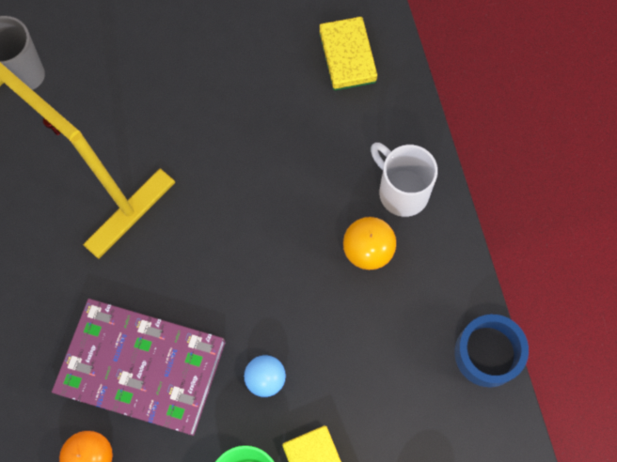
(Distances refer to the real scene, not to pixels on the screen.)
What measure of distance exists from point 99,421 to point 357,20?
0.72 metres

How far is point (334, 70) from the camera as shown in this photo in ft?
4.30

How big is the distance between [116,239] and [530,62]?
1.51 metres

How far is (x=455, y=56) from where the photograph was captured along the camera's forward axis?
2.36m

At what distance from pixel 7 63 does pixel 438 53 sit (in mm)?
1538

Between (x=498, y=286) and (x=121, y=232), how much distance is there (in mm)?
562

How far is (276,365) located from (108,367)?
0.768ft

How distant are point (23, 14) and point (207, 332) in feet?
1.99

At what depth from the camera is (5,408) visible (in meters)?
1.20

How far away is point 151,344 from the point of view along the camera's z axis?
1187mm

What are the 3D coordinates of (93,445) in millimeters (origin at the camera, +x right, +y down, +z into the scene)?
(-282, 283, 1123)

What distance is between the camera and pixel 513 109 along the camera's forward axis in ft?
7.59

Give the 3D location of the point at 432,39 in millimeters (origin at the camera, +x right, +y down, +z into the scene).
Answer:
(352, -545, 2380)

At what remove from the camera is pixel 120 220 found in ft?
4.13

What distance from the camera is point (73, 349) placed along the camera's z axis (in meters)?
1.19

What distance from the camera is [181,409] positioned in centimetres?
116.0

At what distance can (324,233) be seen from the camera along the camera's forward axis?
126.1 centimetres

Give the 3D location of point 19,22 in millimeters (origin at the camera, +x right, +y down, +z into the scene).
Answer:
(-360, -261, 1067)
